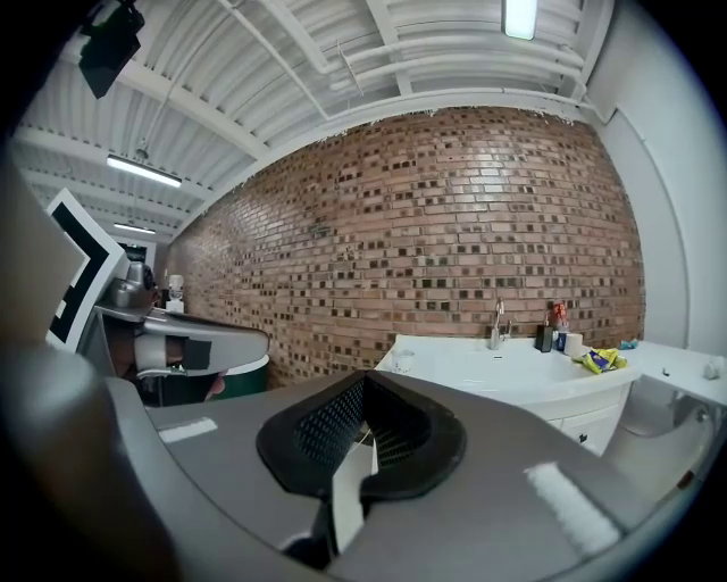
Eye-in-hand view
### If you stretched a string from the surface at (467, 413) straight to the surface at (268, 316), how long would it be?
155.9 centimetres

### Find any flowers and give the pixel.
No flowers in this image

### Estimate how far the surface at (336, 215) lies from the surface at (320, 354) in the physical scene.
98.2 centimetres

